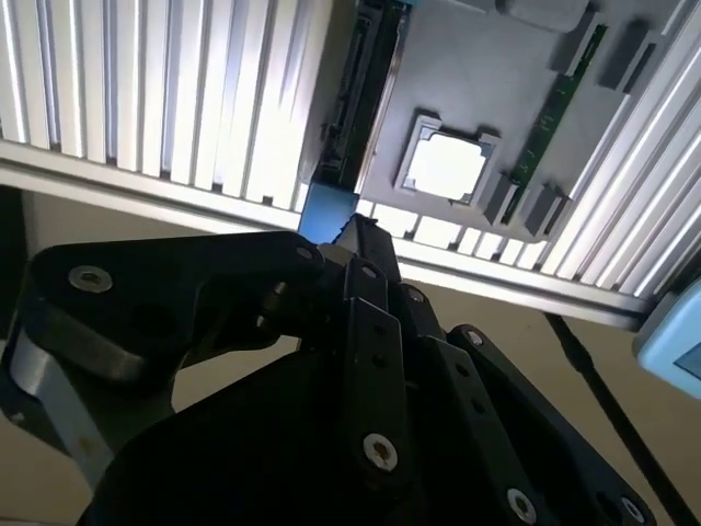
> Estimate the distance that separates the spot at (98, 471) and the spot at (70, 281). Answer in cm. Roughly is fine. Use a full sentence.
distance from the spot at (98, 471) to the spot at (70, 281) is roughly 3 cm
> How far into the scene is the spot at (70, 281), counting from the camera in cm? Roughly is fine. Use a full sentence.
From the lens, the spot at (70, 281) is about 7 cm away.
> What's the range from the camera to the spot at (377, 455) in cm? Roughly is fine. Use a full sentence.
The spot at (377, 455) has a depth from the camera of 7 cm.
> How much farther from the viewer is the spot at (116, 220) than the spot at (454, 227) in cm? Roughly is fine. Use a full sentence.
Seen from the camera, the spot at (116, 220) lies further off than the spot at (454, 227) by about 85 cm.
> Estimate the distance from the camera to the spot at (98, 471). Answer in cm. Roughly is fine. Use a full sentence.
The spot at (98, 471) appears at a camera distance of 6 cm.
